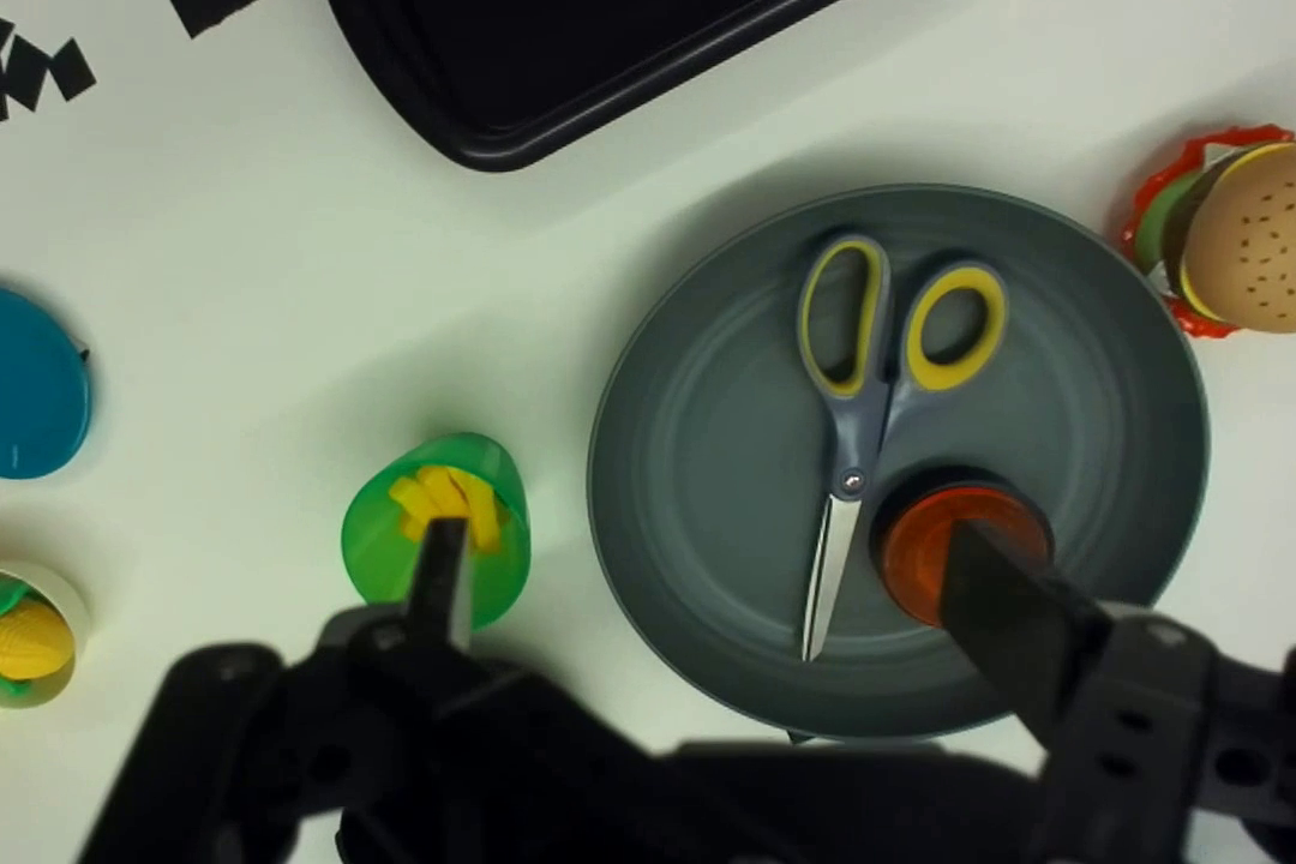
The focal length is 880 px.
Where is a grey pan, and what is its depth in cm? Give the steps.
Location: (1074, 418)
Endpoints: (647, 641), (1137, 273)
Apparent size = sqrt((1137 - 647)^2 + (641 - 273)^2) = 613 px
True size: about 24.6 cm
Depth = focal length * true size / apparent size = 880 * 24.6 / 613 = 35.3 cm
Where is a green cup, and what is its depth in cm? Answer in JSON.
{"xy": [376, 547], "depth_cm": 35.2}
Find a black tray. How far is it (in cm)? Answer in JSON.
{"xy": [504, 76], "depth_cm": 36.8}
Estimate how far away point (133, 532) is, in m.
0.455
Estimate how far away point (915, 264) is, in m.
0.365
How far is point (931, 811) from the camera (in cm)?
8.7
